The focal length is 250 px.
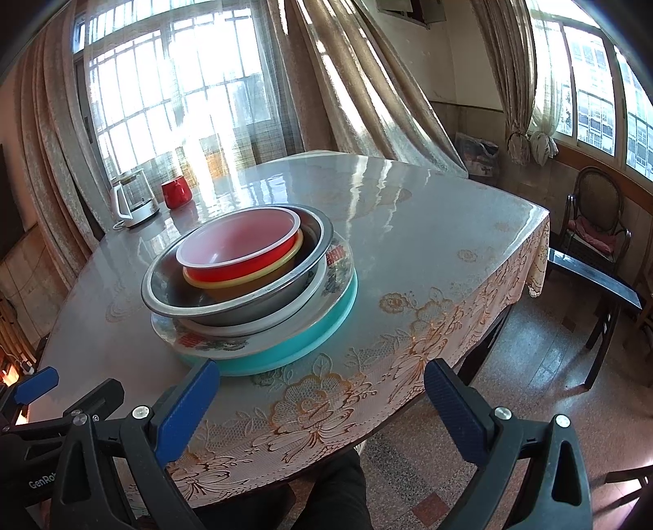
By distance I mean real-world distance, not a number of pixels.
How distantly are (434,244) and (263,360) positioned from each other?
0.248 meters

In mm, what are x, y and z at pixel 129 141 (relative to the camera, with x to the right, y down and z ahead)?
(-1093, -825, 948)

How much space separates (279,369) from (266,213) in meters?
0.143

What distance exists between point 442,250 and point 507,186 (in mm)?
2083

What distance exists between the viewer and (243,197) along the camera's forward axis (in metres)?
0.579

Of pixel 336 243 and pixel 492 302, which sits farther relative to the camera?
pixel 492 302

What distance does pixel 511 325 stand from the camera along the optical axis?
40.36 inches

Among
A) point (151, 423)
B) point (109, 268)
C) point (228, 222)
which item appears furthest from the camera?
point (109, 268)

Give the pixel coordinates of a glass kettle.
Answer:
(135, 200)

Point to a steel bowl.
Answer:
(244,306)

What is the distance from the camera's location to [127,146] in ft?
3.133

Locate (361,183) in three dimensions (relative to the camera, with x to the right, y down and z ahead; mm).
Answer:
(92, -226, 519)

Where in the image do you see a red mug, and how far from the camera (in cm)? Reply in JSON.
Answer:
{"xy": [176, 191], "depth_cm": 59.5}

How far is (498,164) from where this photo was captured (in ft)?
5.039

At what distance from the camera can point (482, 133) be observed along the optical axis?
5.162ft

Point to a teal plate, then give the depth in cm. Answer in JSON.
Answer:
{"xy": [326, 326], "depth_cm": 18.0}

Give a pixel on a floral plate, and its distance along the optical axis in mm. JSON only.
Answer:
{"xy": [212, 340], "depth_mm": 159}

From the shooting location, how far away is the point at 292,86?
895 mm

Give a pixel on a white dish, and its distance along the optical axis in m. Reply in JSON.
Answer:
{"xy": [253, 323], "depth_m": 0.160}

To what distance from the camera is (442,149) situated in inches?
50.01

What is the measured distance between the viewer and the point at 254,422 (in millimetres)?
155

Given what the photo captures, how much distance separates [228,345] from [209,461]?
0.089 metres

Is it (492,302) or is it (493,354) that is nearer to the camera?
(492,302)
